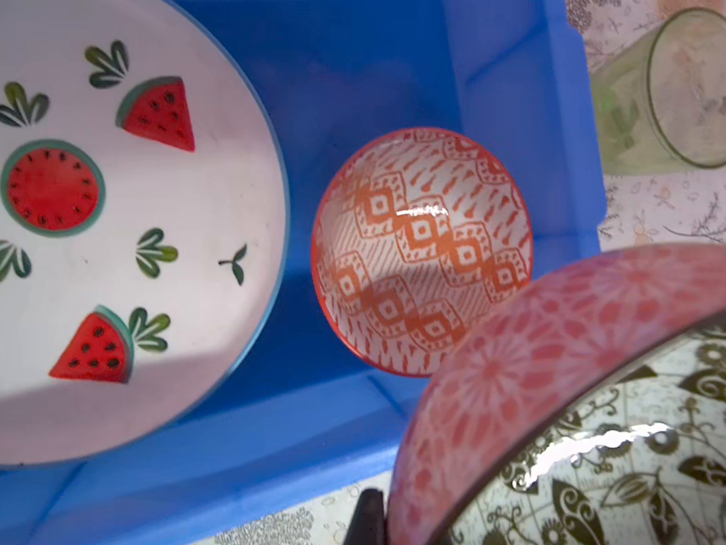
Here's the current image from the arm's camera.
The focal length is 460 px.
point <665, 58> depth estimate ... 22.7 cm
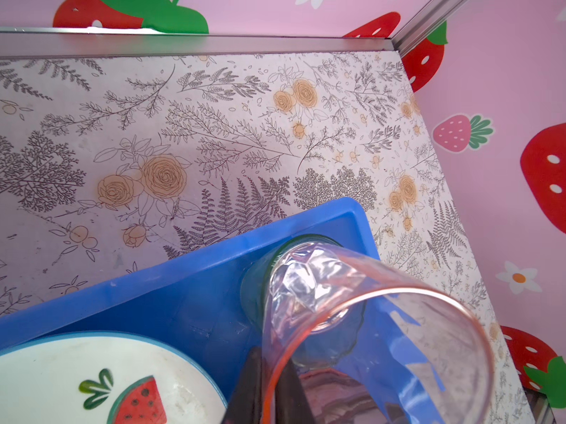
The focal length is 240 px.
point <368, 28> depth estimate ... 43.8 cm
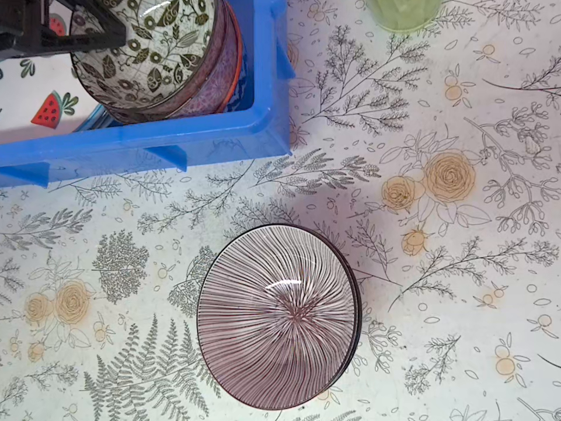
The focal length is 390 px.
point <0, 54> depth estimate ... 27.5 cm
